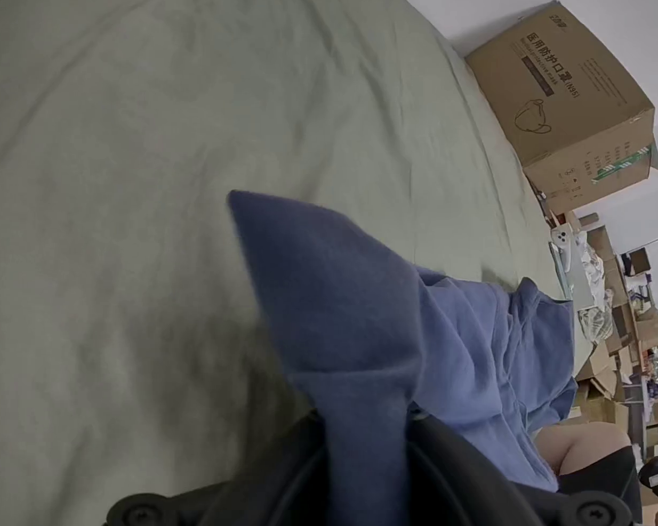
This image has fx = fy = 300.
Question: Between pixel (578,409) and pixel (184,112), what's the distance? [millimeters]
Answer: approximately 1624 mm

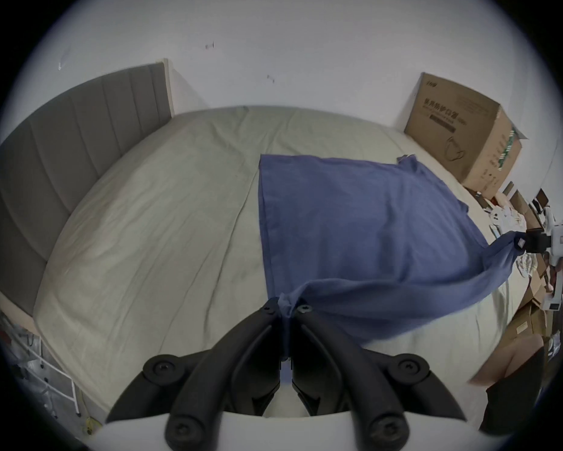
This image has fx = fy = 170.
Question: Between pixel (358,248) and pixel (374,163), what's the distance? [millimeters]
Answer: approximately 323 mm

